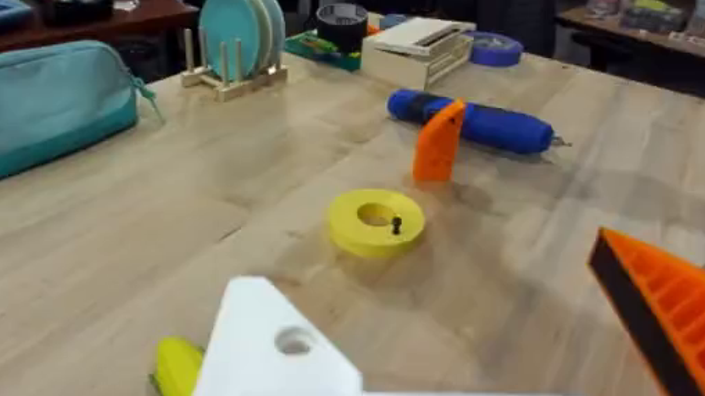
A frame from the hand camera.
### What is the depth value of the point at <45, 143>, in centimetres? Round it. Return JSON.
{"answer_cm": 51}

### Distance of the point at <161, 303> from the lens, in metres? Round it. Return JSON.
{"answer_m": 0.38}

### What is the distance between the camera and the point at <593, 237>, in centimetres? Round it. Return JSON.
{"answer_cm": 49}

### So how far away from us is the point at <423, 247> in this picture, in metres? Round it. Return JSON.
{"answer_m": 0.45}

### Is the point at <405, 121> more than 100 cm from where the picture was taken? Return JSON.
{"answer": false}

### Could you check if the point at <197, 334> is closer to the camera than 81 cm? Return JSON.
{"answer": true}

